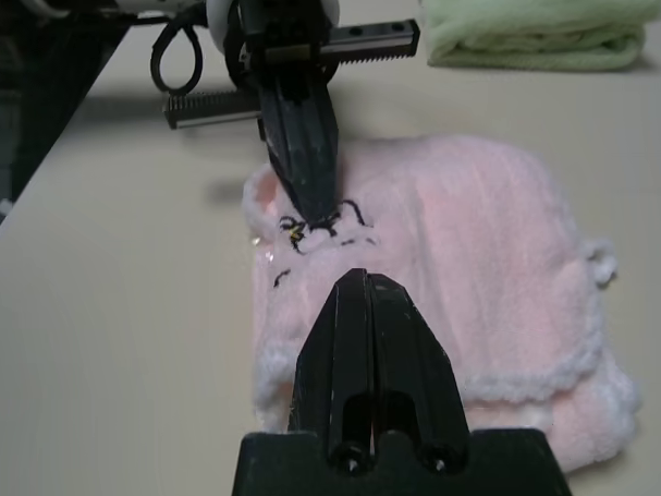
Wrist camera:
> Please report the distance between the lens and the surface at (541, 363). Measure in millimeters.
Depth: 138 mm.
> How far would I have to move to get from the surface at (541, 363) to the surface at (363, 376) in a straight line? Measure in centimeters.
I'd say 9 cm.
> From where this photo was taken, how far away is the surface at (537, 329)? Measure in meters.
Estimated at 0.15 m.
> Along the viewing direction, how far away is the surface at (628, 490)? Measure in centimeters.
Close to 15 cm.
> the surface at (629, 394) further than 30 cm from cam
no
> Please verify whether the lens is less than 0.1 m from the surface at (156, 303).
no
